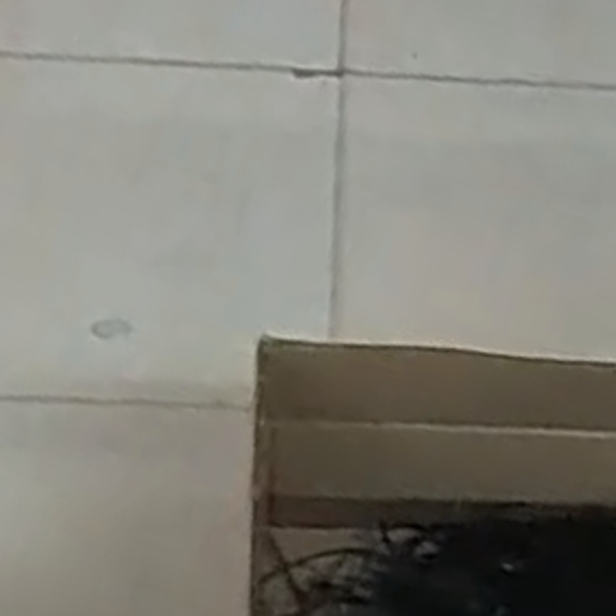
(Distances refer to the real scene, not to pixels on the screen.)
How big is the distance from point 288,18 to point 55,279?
399 mm

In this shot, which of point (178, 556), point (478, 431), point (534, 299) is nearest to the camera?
point (478, 431)

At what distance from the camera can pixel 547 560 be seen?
1.192 meters

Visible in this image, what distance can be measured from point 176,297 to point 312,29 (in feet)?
1.139

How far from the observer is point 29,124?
154.6 cm

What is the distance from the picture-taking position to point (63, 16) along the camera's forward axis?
1.592m

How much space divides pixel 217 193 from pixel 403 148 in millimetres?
209

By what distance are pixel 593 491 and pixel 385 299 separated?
40.2cm

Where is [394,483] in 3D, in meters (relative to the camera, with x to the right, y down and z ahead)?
(0.073, 0.148, 1.183)

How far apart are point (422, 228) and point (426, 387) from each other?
1.763ft

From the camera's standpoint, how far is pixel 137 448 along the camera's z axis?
1281 millimetres

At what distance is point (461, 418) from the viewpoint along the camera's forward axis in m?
1.039

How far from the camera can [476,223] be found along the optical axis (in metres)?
1.479

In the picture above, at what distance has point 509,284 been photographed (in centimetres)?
146.9

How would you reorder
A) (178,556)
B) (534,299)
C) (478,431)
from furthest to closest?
1. (534,299)
2. (178,556)
3. (478,431)

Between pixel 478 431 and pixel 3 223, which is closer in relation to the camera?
pixel 478 431

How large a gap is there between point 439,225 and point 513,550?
41.7 cm

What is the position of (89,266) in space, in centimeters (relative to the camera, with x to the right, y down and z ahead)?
(-23.3, -4.4, 152.4)

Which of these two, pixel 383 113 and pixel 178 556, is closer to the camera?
pixel 178 556

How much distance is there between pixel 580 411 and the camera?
39.82 inches

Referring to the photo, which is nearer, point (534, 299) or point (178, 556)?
point (178, 556)

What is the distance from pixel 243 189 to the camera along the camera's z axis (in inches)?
60.25

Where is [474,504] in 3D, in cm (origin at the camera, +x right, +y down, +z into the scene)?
(14.4, 17.0, 120.9)
